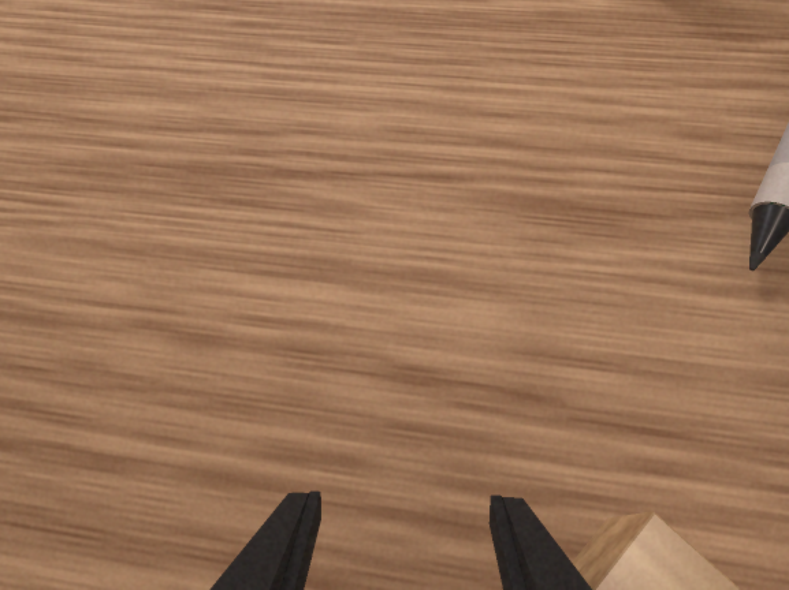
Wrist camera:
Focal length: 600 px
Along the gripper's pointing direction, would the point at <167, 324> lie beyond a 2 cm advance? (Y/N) Y
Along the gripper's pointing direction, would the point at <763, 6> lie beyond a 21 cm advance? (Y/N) N
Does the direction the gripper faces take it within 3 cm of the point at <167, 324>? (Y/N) N
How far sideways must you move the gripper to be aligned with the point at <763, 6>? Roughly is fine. 11 cm right
